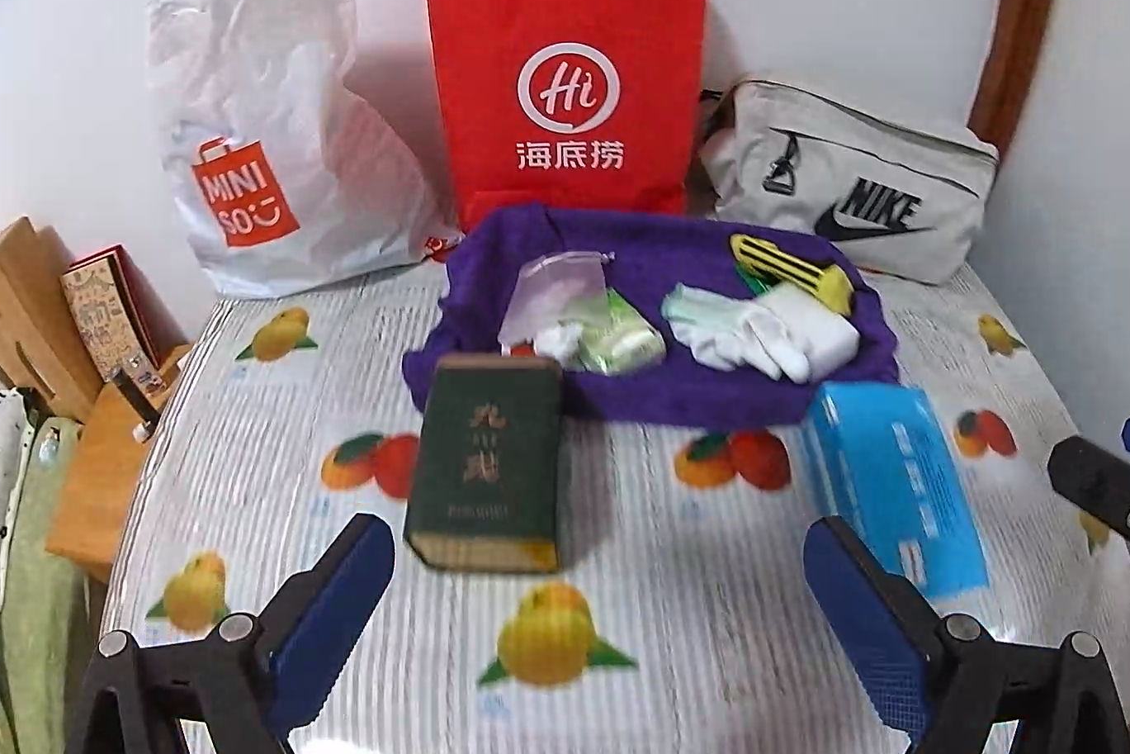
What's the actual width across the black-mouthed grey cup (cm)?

no black-mouthed grey cup visible

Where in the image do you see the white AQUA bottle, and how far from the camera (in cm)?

can't see any white AQUA bottle

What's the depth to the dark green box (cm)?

25.6 cm

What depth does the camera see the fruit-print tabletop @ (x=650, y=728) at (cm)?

22.1 cm

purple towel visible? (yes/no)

yes

